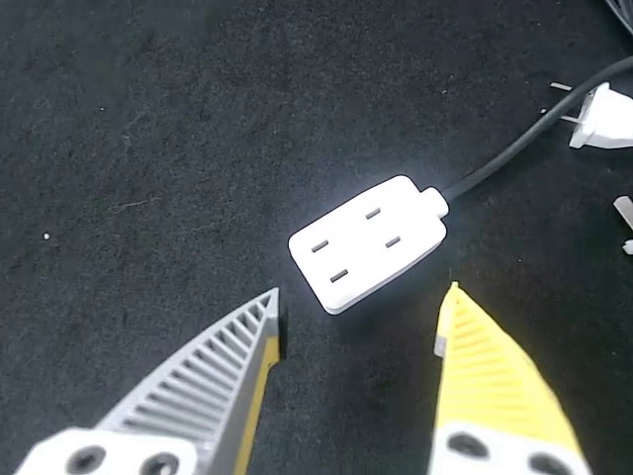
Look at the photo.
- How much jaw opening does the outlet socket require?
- 30 millimeters.
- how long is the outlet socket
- 55 millimeters.
